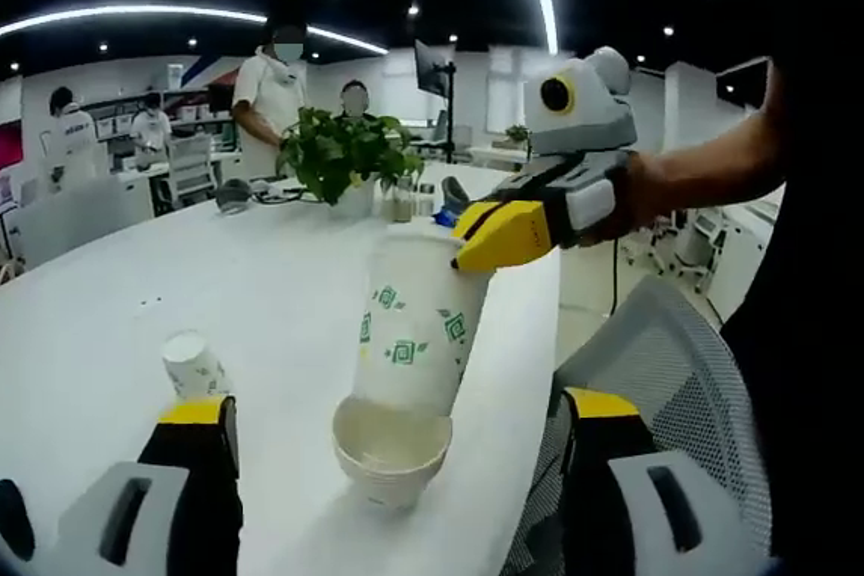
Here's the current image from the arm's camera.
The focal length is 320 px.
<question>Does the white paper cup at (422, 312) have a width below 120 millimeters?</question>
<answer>Yep.</answer>
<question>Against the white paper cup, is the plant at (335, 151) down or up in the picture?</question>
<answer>Up.</answer>
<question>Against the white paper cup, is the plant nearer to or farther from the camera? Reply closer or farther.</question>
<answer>Farther.</answer>
